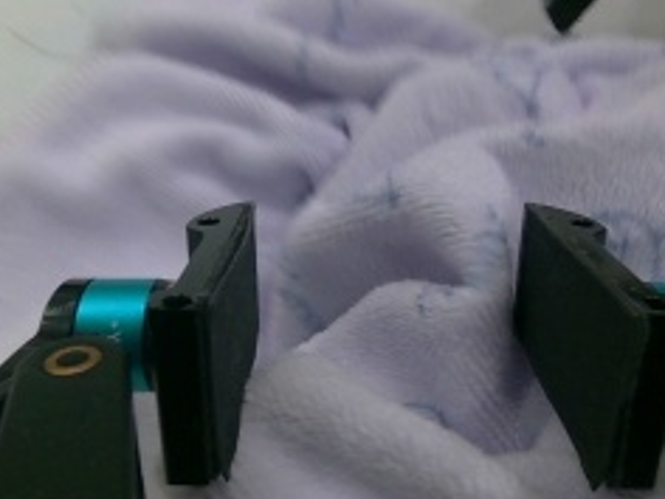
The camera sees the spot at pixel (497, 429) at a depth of 0.098 meters.
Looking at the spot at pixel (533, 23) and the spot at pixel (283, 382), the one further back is the spot at pixel (533, 23).
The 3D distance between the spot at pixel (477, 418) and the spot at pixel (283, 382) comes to 0.031 meters.
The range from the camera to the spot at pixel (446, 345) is 0.099 meters.
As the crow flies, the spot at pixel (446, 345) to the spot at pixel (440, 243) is 0.018 meters.
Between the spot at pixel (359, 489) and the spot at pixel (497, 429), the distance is 0.024 meters.
